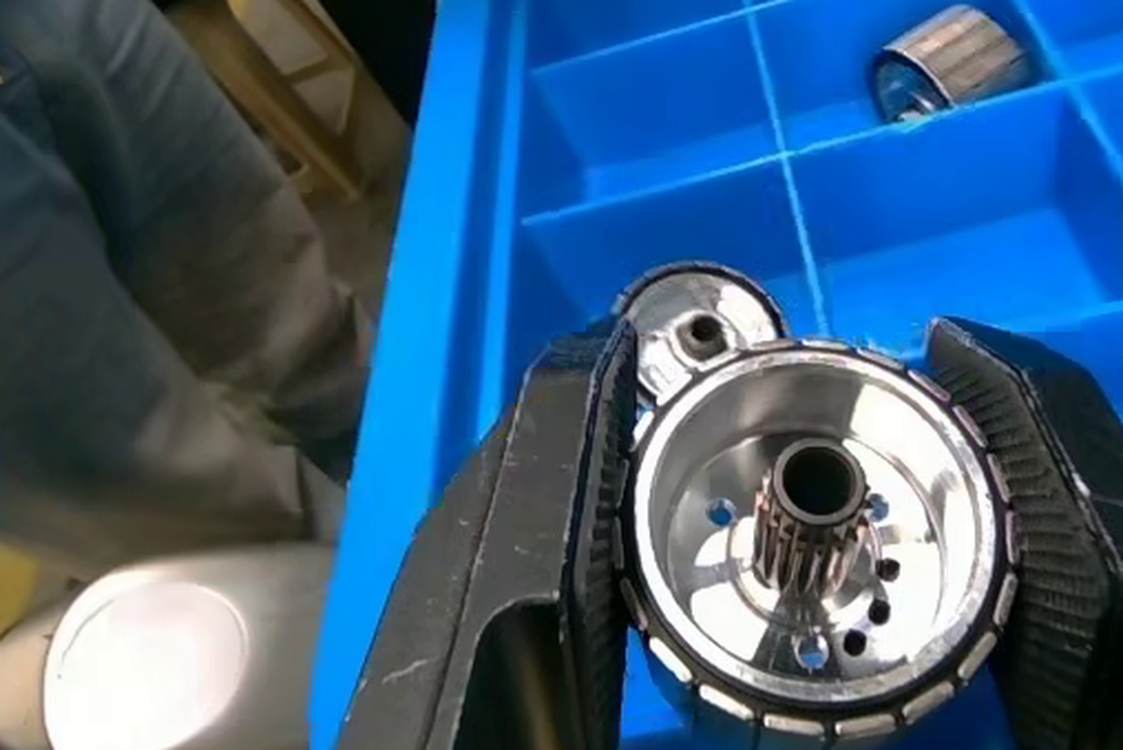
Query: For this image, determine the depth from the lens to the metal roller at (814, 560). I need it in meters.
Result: 0.073 meters
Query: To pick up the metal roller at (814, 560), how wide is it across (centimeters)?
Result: 3.3 centimeters
